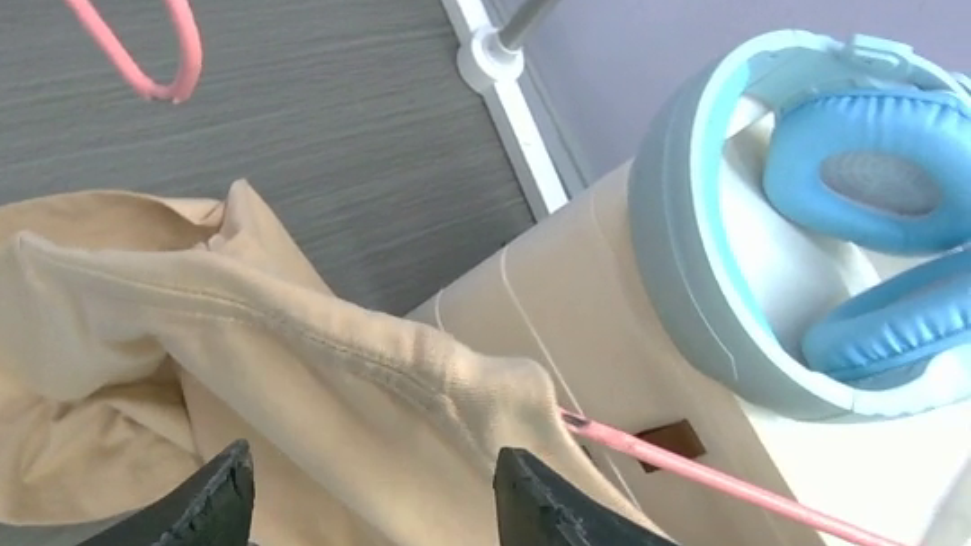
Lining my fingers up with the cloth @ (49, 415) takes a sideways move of 199 mm to the left.
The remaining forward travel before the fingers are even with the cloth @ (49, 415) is 163 mm.
